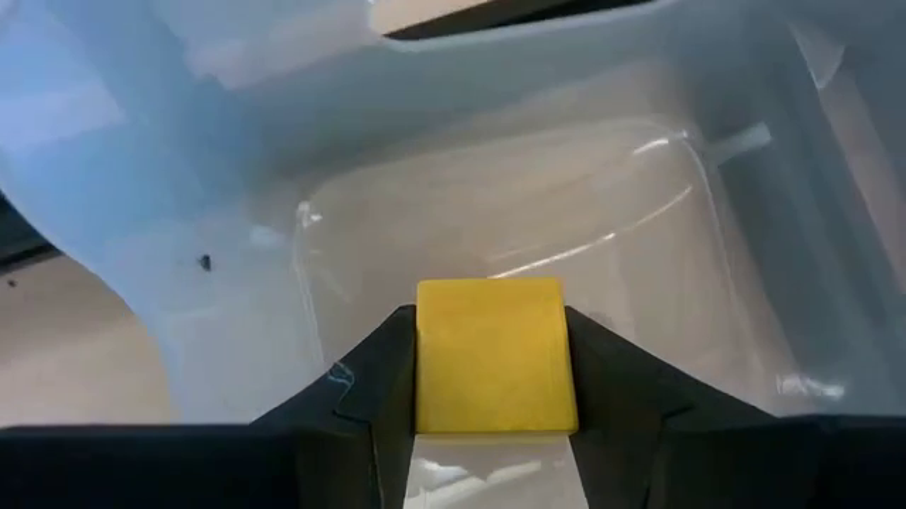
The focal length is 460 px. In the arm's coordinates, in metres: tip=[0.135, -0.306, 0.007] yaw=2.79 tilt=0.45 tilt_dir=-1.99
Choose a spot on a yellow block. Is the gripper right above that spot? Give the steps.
Yellow block: at (491, 361)
Where the gripper would land: (497, 331)
Error right in the picture ≈ -0.004 m
Error up in the picture ≈ -0.004 m
Picture right, in the arm's axes = (cos(yaw), sin(yaw)) = (cos(2.79), sin(2.79)) = (-0.939, 0.344)
Picture up, in the arm's axes = (-sin(yaw), cos(yaw)) = (-0.344, -0.939)
Move = error right × picture right + error up × picture up = -0.004 × (-0.939, 0.344) + (-0.004) × (-0.344, -0.939) = (0.005, 0.002) m
Target = tip + move = (0.135, -0.306) + (0.005, 0.002) = (0.140, -0.304) m
Length of the move = √(0.005² + 0.002²) = 0.005 m
Lined up (within 0.02 m)? 0.005 < 0.02, so yes
